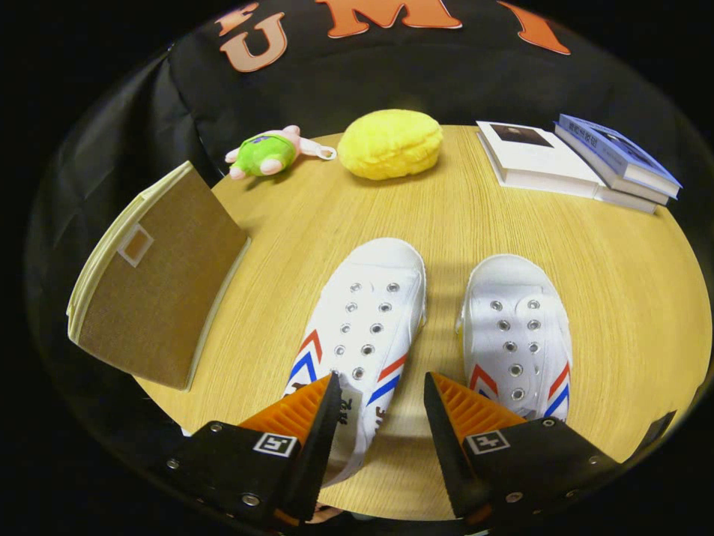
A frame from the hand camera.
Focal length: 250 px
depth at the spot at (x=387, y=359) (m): 0.145
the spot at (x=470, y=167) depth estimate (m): 0.319
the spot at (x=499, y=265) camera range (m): 0.167
